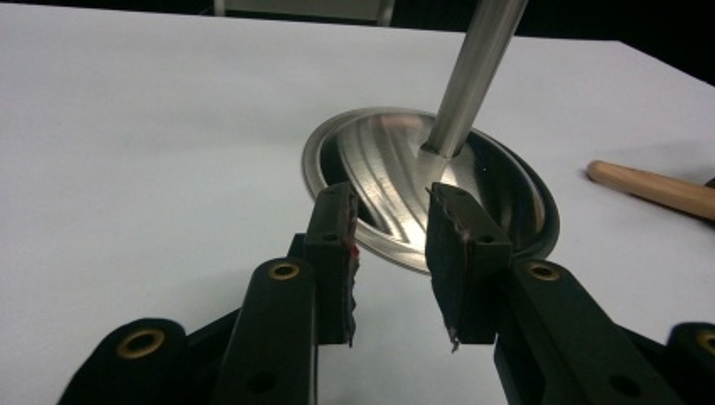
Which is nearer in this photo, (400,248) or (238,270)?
(238,270)

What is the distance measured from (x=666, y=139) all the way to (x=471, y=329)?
37.1 cm

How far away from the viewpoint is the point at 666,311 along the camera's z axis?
171 millimetres

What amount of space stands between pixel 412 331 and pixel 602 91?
398 millimetres

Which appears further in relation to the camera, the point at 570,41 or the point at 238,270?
the point at 570,41

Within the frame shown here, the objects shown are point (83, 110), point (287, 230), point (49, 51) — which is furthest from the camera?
point (49, 51)

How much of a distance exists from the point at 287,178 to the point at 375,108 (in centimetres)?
8.6

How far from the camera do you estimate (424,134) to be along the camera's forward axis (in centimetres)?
22.7

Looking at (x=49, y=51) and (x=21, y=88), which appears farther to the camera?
(x=49, y=51)

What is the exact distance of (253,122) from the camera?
0.22 meters

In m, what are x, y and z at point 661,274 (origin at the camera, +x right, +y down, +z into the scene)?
(0.159, 0.037, 0.190)

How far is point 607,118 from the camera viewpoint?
0.34 metres

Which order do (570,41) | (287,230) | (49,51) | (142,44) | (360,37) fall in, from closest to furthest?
(287,230) < (49,51) < (142,44) < (360,37) < (570,41)

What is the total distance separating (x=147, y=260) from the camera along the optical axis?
0.14 metres

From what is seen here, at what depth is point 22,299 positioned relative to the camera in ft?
0.39

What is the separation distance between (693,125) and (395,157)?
0.37 meters

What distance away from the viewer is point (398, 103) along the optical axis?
279 mm

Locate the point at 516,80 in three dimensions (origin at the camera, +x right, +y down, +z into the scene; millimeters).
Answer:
(162, -125, 370)

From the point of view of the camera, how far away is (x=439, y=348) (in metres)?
0.13

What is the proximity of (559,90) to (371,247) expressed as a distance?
320 mm

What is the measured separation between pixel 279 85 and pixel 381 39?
168mm

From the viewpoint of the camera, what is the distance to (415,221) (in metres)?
0.17

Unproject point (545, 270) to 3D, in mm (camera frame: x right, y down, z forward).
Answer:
(37, 13, 71)
